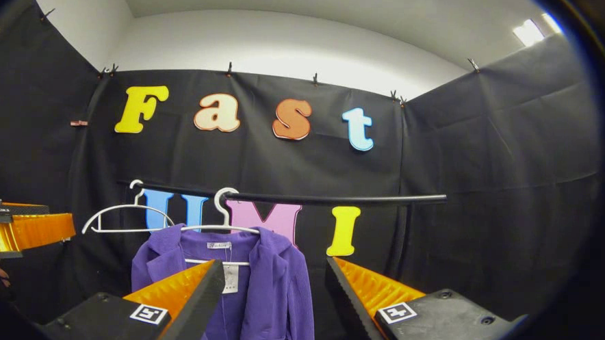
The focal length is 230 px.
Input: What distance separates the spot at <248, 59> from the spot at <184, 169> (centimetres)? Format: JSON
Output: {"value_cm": 110}
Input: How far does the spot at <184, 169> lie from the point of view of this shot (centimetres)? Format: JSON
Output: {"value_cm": 91}
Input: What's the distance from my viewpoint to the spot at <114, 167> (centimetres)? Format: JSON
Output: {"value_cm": 79}
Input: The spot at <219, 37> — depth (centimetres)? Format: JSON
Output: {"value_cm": 143}
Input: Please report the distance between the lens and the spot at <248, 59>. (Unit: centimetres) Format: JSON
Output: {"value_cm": 144}
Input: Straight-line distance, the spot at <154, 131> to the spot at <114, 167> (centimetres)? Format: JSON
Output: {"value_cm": 31}
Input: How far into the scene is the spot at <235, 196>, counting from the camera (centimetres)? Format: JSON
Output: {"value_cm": 44}
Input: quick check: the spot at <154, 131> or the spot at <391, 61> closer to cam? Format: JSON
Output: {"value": "spot at <154, 131>"}
